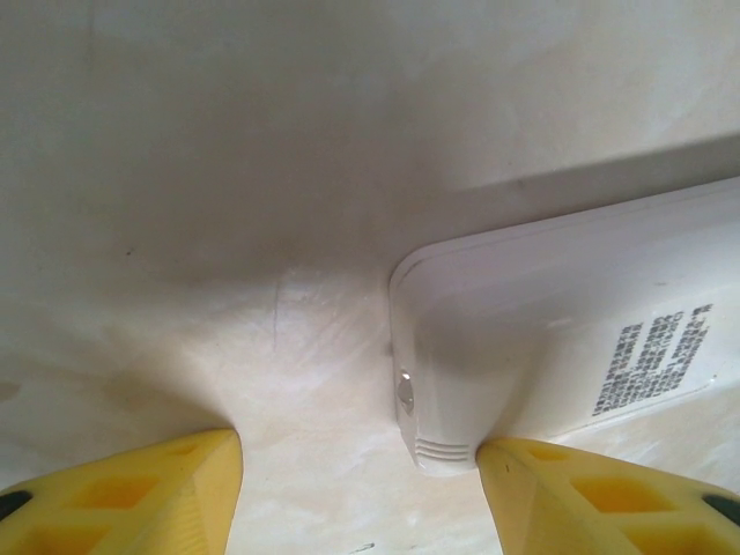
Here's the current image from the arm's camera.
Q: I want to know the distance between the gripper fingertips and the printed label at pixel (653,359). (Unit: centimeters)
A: About 5.8 cm.
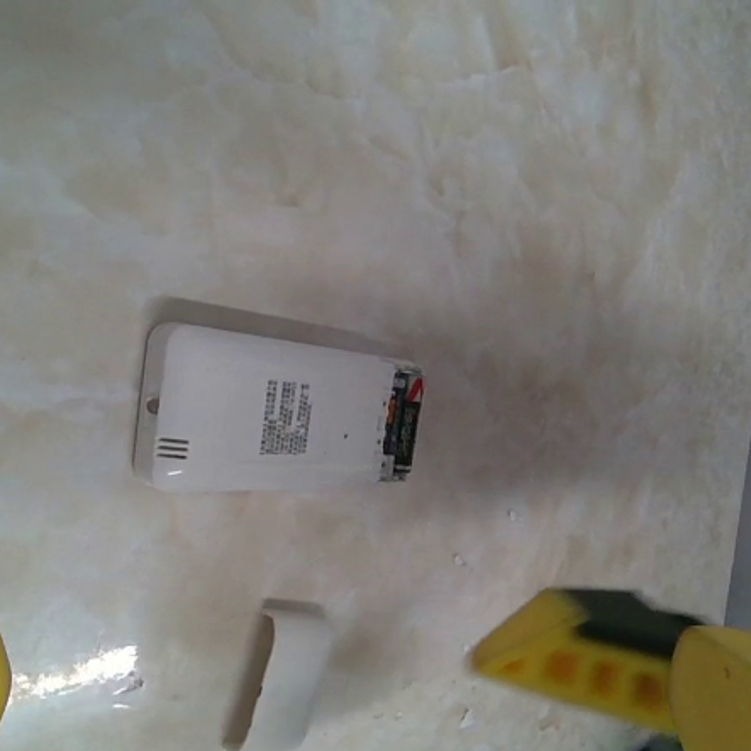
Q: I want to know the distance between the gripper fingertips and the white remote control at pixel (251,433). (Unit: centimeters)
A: About 13.5 cm.
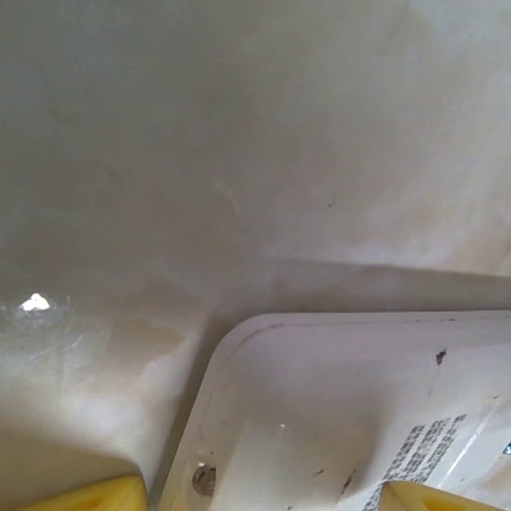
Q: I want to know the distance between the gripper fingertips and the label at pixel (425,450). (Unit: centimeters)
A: About 3.6 cm.
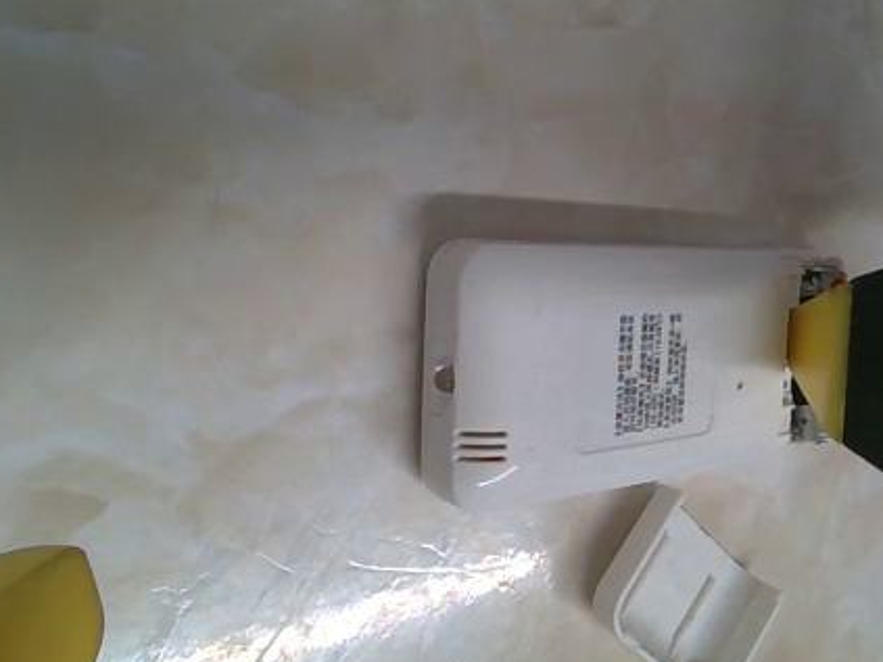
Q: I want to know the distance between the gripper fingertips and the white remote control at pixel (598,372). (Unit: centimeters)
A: About 8.1 cm.
